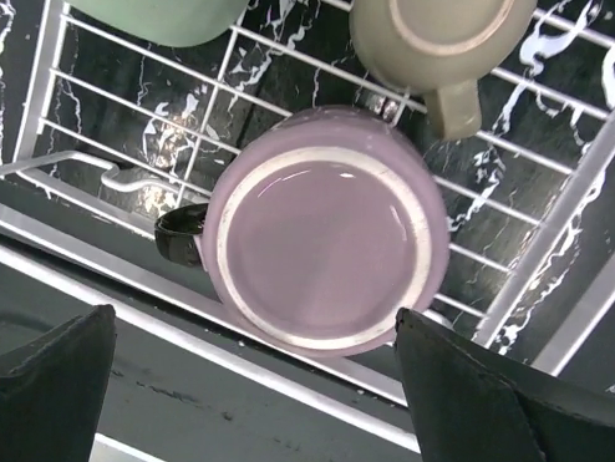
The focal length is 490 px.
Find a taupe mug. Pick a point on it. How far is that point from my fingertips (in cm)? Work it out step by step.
Where the fingertips would meet: at (251, 323), depth ≈ 14.9 cm
Taupe mug: at (436, 20), depth ≈ 16.2 cm
Ahead = object depth − fingertip depth = 16.2 − 14.9 = 1.3 cm
Right of the fingertips ≈ 6.2 cm
Down from the fingertips ≈ -9.9 cm
Total distance = √(ahead² + right² + down²) = √(1.3² + 6.2² + (-9.9)²) = 11.8 cm
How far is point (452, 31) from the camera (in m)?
0.162
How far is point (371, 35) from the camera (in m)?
0.172
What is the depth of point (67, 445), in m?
0.114
